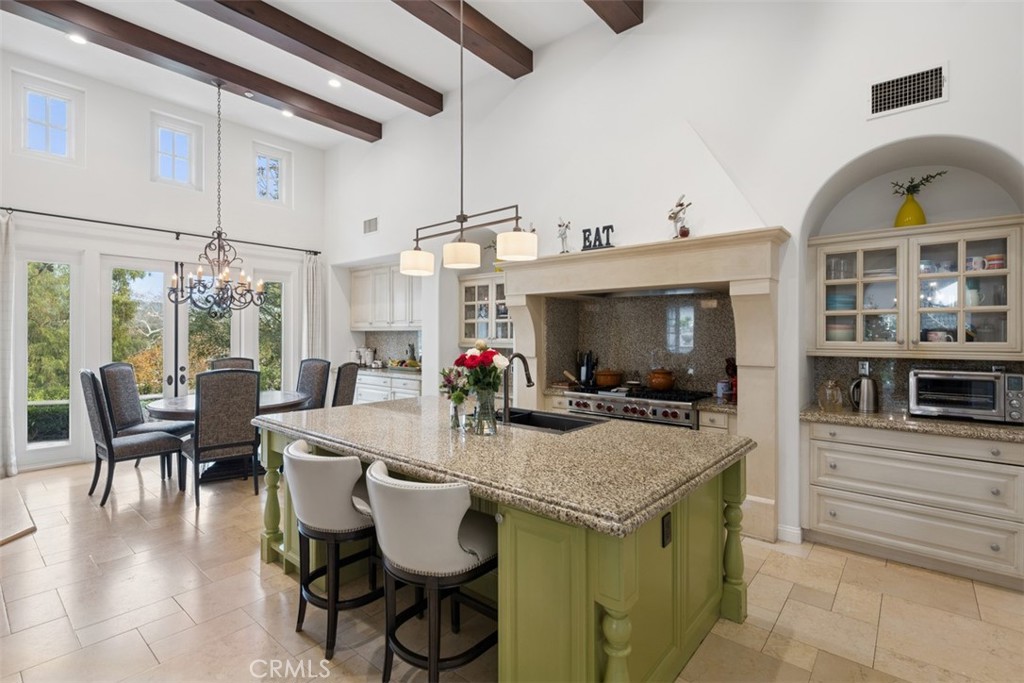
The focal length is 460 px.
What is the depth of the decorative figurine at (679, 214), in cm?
356.7
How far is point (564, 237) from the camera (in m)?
4.13
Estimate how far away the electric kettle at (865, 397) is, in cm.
317.4
